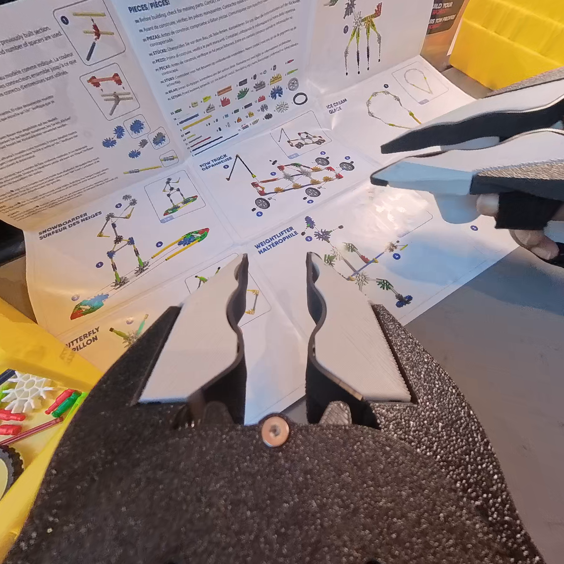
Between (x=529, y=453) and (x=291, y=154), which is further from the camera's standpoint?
(x=291, y=154)

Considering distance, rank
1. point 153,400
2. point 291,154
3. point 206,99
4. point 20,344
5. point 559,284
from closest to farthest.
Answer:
point 153,400
point 20,344
point 559,284
point 206,99
point 291,154

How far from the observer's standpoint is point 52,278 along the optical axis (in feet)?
0.740

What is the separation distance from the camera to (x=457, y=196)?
0.535 feet

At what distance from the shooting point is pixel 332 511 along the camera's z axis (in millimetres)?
41

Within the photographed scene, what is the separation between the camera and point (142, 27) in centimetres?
18.8

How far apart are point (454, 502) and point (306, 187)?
0.268 meters

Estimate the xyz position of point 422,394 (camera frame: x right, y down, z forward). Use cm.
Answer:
(3.8, 3.0, 6.4)

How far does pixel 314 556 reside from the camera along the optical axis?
0.037m

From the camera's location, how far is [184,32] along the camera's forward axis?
0.663 feet

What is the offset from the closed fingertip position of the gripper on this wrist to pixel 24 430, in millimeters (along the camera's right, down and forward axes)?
(-182, 119, 14)

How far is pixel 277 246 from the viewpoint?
23.3 centimetres

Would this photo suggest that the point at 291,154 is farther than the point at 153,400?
Yes

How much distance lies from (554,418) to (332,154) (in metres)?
0.305

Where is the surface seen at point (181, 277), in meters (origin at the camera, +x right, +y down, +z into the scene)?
(-0.094, -0.004, 0.221)

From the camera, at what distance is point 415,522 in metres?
0.040

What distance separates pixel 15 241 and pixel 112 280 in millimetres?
139

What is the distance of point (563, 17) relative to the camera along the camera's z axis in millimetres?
248

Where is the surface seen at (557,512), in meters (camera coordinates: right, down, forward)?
(0.156, 0.131, 0.134)

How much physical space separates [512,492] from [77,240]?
0.400m

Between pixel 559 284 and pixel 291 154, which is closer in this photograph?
pixel 559 284

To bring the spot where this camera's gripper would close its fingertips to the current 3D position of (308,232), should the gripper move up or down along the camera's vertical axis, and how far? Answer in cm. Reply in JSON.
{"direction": "up", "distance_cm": 3.6}

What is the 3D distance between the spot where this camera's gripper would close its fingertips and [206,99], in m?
0.225

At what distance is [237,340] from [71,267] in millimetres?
245

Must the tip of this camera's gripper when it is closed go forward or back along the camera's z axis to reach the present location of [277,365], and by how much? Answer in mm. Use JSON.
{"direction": "forward", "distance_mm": 29}

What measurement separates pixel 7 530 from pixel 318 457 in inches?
6.30

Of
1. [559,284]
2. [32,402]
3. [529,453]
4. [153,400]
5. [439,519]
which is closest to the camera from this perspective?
[439,519]
